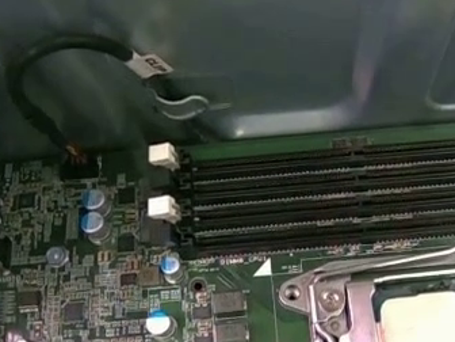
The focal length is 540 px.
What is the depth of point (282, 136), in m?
0.207
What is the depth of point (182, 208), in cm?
18.3
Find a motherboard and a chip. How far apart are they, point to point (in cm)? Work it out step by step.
Motherboard: at (183, 301), depth ~ 18.5 cm
Chip: at (230, 333), depth ~ 17.5 cm
Offset in the image plane ~ 1.9 cm
Depth offset = 18.5 - 17.5 = 1.0 cm
Distance = sqrt(offset in the image plane**2 + depth offset**2) = sqrt(1.9**2 + 1.0**2) = 2.1 cm
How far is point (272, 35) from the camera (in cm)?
16.3
